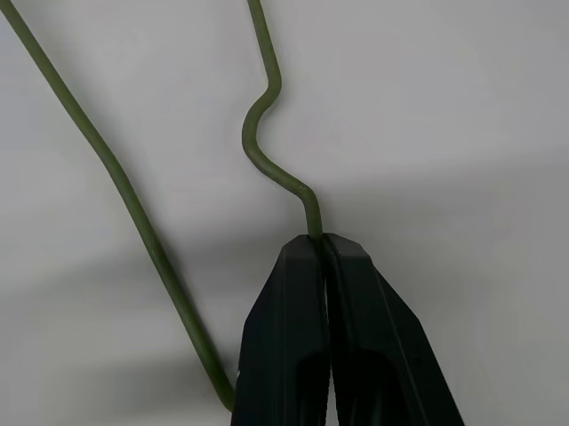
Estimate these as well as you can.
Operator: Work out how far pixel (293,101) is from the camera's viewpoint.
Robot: ~0.105 metres.
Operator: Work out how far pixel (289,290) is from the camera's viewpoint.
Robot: ~0.068 metres.
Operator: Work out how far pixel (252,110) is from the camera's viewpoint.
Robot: ~0.100 metres.
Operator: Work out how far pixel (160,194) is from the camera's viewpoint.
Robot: ~0.103 metres.
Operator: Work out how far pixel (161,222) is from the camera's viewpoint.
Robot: ~0.102 metres.
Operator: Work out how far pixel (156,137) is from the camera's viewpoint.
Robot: ~0.104 metres.
